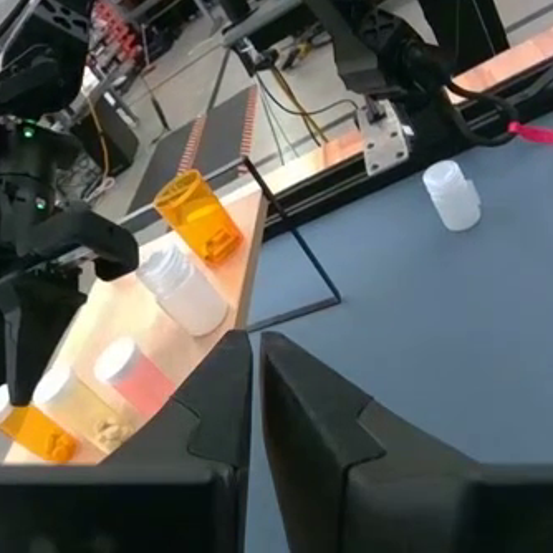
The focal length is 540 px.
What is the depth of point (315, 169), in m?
0.719
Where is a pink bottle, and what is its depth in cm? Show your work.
Position in the image: (126, 370)
Endpoints: (119, 391), (150, 361)
Span in pixels = sqrt((150 - 119)^2 + (391 - 361)^2) = 43 px
Real span: about 2.2 cm
Depth = focal length * real span / span in pixels = 540 * 2.2 / 43 = 27.6 cm
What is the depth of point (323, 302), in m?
0.539
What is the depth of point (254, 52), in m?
1.096
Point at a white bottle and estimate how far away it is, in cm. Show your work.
Position in the image: (454, 194)
Endpoints: (439, 163), (469, 227)
Span in pixels = sqrt((469 - 439)^2 + (227 - 163)^2) = 71 px
Real span: about 6.6 cm
Depth = focal length * real span / span in pixels = 540 * 6.6 / 71 = 50.2 cm
